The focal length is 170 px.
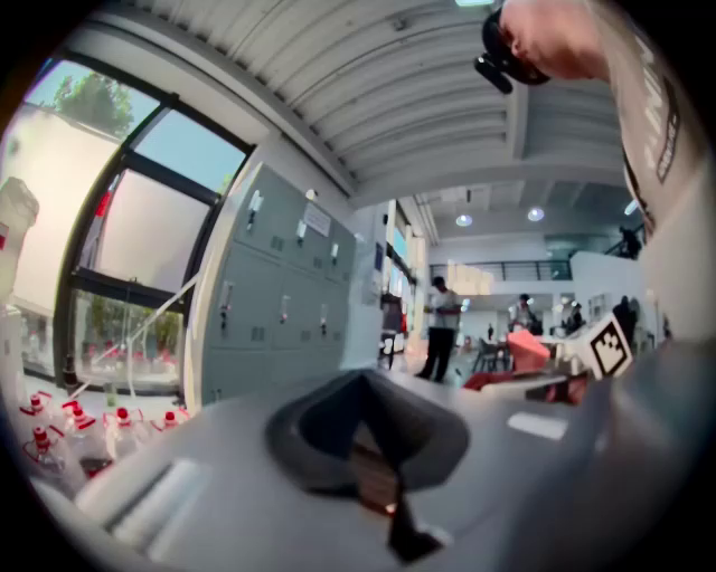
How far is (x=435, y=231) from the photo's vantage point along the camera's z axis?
271.84 inches

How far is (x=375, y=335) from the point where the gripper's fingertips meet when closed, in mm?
1542

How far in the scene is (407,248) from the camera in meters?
6.060

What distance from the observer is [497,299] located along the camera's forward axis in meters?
5.870

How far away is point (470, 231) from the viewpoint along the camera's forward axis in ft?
20.992

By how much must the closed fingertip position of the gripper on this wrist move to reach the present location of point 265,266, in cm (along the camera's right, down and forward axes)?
(-45.1, -14.9, 62.5)

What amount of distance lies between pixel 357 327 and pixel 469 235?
24.447ft

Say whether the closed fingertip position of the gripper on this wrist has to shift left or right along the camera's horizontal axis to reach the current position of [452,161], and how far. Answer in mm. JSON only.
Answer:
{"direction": "right", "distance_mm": 961}

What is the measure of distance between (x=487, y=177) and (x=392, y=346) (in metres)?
2.411

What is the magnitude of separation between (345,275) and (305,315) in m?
0.459

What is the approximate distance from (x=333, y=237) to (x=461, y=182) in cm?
150.4

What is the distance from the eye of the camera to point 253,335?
67.2cm

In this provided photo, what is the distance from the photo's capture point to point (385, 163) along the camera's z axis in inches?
67.76

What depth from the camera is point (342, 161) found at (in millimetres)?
1743

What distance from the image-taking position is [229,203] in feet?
2.644

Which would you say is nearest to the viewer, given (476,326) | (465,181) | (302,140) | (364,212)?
(302,140)

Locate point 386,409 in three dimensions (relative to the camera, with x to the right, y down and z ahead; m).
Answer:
(0.015, 0.067, 0.079)

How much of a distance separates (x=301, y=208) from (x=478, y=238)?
26.142 feet

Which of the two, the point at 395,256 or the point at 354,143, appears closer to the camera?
the point at 354,143

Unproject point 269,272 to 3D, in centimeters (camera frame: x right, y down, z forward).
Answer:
(-43.3, -7.0, 75.1)

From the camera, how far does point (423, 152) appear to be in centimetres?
148.6

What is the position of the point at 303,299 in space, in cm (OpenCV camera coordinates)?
(-31.8, 7.7, 93.5)

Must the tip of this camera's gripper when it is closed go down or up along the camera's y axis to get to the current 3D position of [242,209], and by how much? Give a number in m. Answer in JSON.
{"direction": "up", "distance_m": 0.395}

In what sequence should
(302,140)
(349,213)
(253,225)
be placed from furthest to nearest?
(349,213) → (302,140) → (253,225)

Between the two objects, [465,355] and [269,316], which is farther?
[465,355]

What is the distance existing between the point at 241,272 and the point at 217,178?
108.3 centimetres

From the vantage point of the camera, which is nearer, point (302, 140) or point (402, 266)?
point (302, 140)
